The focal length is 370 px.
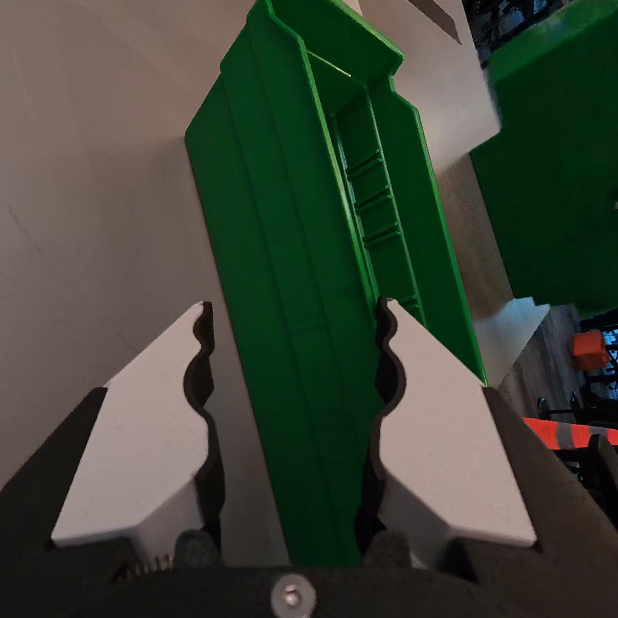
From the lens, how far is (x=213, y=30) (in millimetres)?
276

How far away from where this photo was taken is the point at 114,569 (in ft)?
0.17

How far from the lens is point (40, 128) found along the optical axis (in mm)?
174

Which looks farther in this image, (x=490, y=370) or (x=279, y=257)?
(x=490, y=370)

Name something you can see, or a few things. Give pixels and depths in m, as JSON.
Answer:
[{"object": "long narrow green bin", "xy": [284, 281], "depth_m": 0.182}]

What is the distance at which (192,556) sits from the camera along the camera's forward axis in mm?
53

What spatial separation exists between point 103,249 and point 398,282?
0.17 metres

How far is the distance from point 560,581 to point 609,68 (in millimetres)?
377

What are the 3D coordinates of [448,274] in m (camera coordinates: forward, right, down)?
(0.222, 0.081, -0.018)

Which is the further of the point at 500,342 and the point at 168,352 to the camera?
the point at 500,342

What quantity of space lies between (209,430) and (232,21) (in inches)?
12.69

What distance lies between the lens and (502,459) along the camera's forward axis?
0.234 feet

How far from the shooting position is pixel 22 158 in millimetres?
165

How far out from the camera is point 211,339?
4.89 inches

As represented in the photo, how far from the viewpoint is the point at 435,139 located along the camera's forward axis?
1.832ft

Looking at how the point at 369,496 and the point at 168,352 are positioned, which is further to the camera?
the point at 168,352

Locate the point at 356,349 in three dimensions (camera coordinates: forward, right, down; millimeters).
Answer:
(156, 20, 18)

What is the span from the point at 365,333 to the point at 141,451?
101mm
